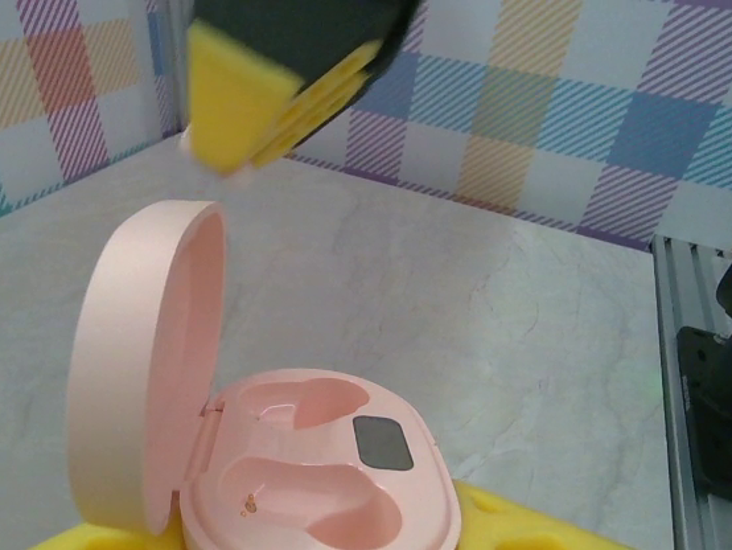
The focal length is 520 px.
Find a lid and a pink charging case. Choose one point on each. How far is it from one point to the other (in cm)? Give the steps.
Lid: pixel (148, 327), depth ≈ 5.3 cm
Pink charging case: pixel (307, 483), depth ≈ 7.6 cm
Offset in the image plane ≈ 2.8 cm
Depth offset = 7.6 − 5.3 = 2.3 cm
Total distance = √(offset in the image plane² + depth offset²) = √(2.8² + 2.3²) = 3.6 cm
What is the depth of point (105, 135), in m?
0.747
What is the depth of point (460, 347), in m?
0.473
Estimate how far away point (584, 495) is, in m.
0.358
